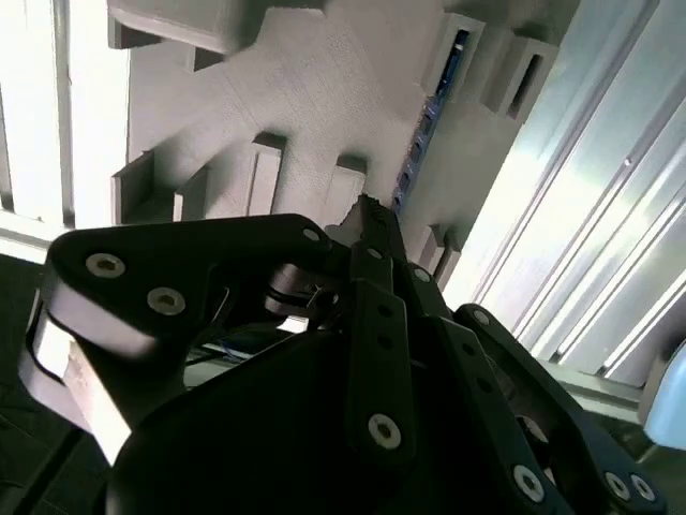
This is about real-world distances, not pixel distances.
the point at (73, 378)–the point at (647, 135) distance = 11 inches
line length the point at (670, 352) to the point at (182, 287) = 12 inches
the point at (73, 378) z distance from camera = 3 inches
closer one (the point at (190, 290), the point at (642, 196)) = The point at (190, 290)
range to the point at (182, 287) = 3 inches
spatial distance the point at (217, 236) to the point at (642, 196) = 10 inches
